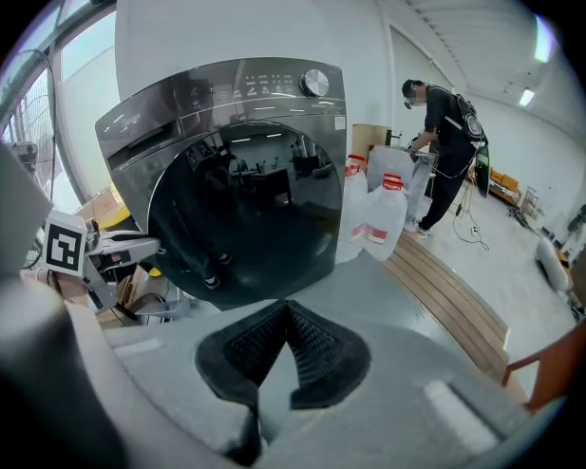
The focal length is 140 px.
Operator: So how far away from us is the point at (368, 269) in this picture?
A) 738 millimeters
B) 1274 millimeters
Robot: A
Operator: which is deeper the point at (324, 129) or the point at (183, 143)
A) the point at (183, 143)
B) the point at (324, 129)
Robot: B
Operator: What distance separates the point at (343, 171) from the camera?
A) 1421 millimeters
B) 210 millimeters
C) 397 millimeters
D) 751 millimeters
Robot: C
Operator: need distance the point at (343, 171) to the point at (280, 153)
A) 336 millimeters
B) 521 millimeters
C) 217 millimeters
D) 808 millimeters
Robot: C
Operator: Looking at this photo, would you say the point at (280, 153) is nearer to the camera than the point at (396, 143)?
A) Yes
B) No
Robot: A
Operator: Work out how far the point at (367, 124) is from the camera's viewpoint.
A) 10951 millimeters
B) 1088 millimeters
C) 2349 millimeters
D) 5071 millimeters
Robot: B
